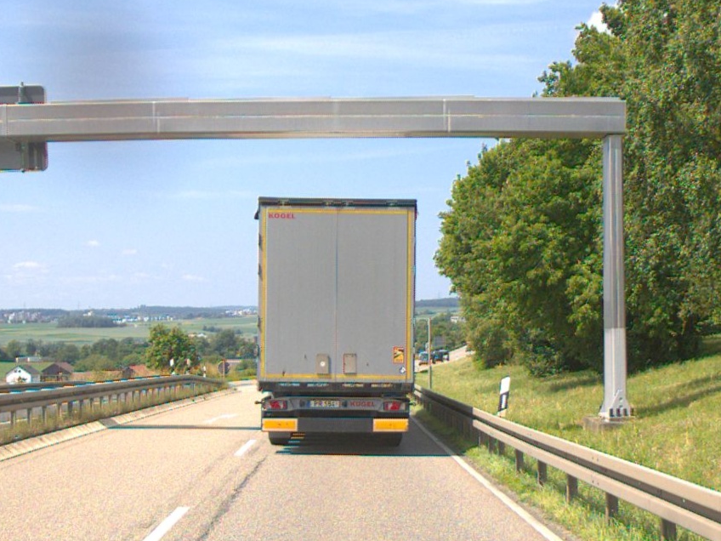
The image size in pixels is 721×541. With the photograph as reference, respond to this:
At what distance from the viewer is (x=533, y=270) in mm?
45039

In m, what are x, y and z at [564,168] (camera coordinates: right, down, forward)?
(6.81, -3.20, 46.06)

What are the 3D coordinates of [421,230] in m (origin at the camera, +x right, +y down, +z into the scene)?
(0.95, -0.59, 21.66)

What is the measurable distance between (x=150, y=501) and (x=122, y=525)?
2210mm

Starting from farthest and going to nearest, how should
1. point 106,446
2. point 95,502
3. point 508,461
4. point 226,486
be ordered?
point 106,446 > point 508,461 > point 226,486 > point 95,502

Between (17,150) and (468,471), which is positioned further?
(17,150)

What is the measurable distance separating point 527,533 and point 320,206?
32.9ft

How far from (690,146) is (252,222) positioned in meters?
14.0

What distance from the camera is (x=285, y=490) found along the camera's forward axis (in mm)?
16213

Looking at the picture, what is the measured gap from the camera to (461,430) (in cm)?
2649

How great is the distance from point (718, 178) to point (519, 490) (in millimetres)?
16379

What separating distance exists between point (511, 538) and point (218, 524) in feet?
9.35

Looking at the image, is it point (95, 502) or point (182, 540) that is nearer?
point (182, 540)

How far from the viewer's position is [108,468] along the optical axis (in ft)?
64.2

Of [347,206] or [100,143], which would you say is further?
[100,143]

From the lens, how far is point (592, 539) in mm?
11595

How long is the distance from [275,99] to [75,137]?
167 inches

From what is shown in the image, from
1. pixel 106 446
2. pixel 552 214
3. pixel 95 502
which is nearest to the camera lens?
pixel 95 502

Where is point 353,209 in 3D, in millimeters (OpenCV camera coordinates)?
(-116, -906, 21636)

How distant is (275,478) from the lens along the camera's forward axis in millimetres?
17955

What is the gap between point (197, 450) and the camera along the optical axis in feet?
76.6

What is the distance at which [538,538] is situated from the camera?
1195 cm

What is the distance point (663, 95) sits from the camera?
3143 centimetres
